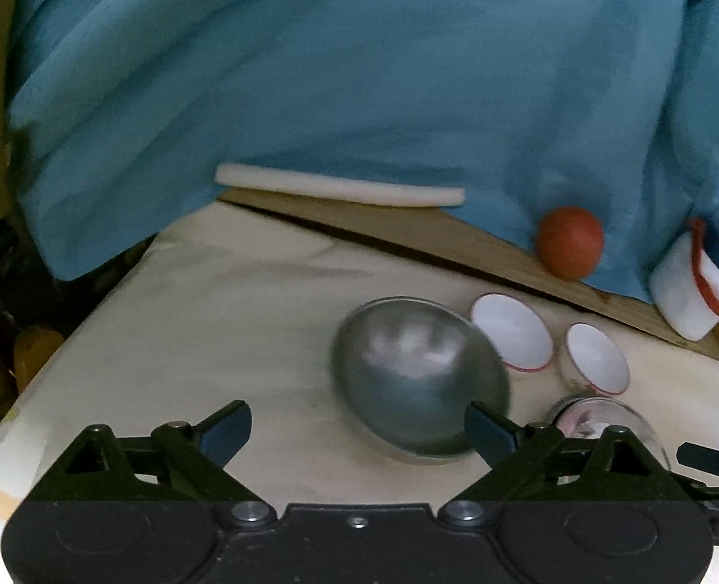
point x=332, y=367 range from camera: 21 cm
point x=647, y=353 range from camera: 33 cm
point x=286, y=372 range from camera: 24 cm
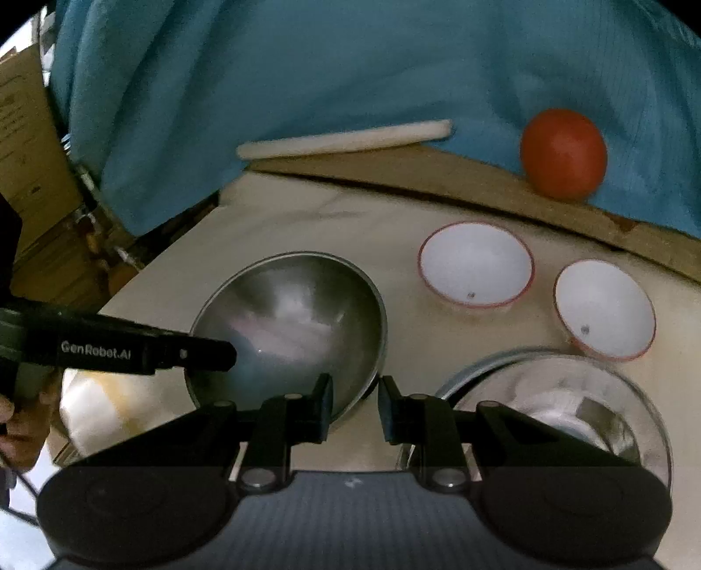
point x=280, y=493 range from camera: 5 cm
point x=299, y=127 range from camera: 30 cm
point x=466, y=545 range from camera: 4 cm
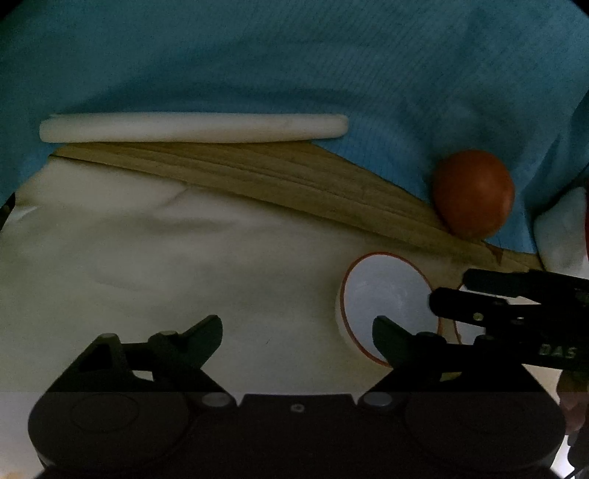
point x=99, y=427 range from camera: 4 cm
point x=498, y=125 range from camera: 16 cm
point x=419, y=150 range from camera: 20 cm
